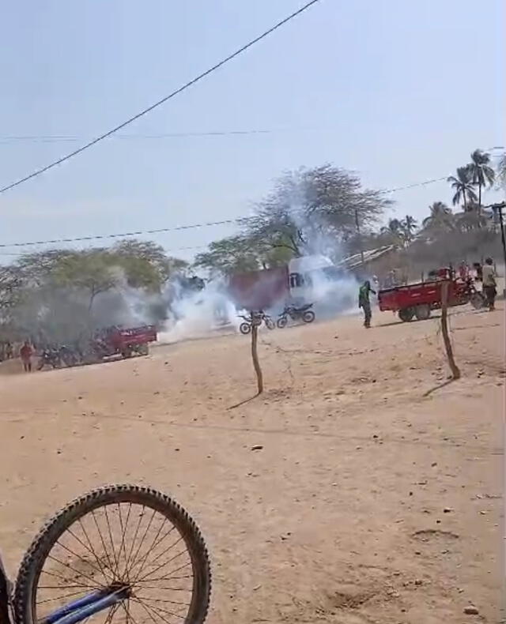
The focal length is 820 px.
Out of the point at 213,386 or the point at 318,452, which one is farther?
the point at 213,386

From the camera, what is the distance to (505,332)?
1491 cm

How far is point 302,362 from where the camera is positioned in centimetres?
1556

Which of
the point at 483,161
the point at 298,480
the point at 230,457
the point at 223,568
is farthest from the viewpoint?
the point at 483,161

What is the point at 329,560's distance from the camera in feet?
13.9

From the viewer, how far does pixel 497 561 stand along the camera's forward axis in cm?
400

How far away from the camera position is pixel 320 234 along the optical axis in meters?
48.7

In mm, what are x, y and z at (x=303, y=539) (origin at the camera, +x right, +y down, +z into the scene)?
(288, 1286, 4660)

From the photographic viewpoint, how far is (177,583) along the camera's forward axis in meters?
3.63

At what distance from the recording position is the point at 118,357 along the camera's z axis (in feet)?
99.7

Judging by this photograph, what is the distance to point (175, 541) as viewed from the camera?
11.2 ft

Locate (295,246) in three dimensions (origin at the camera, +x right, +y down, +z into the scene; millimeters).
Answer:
(2489, -3884, 48469)

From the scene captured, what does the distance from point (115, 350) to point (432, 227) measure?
1856 centimetres

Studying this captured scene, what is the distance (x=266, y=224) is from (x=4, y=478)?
4139cm

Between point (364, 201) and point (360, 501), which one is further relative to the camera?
point (364, 201)

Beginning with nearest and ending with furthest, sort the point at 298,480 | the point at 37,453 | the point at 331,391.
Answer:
the point at 298,480 < the point at 37,453 < the point at 331,391

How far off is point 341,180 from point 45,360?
75.0ft

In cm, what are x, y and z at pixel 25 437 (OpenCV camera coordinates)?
(-302, 167, 1095)

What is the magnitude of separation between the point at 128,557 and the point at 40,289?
38002 mm

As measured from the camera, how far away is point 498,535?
4.38 metres

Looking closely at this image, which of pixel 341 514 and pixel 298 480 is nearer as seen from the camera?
pixel 341 514

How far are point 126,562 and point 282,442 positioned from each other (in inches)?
176

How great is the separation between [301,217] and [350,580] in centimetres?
4503
